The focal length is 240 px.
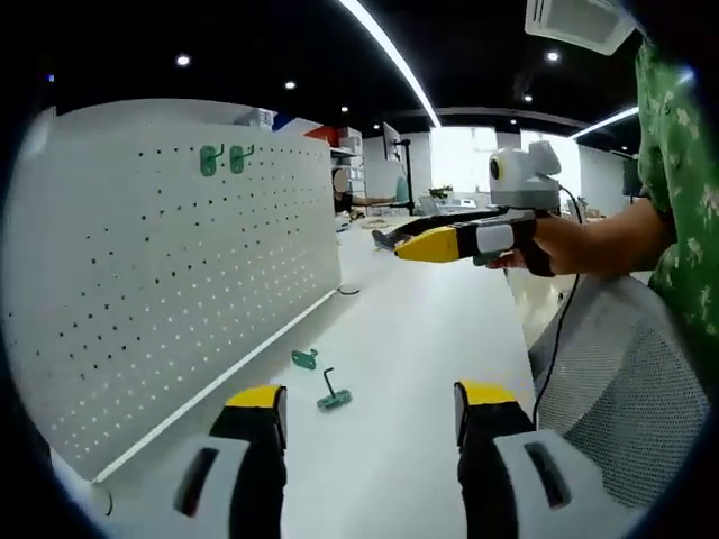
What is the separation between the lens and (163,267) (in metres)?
0.205

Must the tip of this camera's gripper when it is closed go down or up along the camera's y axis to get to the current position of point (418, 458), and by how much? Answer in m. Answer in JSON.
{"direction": "down", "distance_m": 0.132}

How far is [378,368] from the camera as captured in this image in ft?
1.054

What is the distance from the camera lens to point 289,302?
1.428 ft

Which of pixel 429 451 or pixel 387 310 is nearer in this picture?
pixel 429 451

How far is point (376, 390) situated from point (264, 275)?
0.253 metres

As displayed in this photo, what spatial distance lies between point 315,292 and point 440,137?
18.041 feet

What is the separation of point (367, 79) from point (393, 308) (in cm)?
398.5

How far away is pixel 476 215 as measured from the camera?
9.37 inches

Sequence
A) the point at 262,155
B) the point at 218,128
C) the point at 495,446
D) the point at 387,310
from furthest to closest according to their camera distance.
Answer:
the point at 387,310 → the point at 262,155 → the point at 218,128 → the point at 495,446

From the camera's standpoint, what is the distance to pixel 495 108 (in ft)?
11.239

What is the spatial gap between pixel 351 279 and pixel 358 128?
5.401 meters

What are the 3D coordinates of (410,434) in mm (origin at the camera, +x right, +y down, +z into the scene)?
(47, 171, 212)

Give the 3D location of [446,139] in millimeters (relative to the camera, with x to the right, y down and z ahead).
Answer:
(1812, -3112, 4586)

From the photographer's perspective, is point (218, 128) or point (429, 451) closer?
point (429, 451)

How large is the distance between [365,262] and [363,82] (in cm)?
379.5

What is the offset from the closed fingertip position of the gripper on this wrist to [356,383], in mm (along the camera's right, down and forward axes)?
(-12, 94, 171)

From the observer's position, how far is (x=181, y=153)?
0.651 feet

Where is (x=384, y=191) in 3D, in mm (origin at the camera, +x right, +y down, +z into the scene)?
(373, -1813, 4889)

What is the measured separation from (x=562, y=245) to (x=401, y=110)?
5298 millimetres

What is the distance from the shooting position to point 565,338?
23.8 cm

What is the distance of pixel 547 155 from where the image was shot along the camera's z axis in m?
0.156

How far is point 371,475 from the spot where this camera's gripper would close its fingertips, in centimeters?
14.7

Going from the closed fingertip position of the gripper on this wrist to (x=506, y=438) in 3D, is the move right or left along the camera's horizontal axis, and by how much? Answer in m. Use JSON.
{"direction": "right", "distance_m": 0.049}

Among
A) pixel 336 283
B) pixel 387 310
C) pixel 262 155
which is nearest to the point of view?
pixel 262 155

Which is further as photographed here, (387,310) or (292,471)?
(387,310)

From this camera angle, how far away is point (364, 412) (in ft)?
0.813
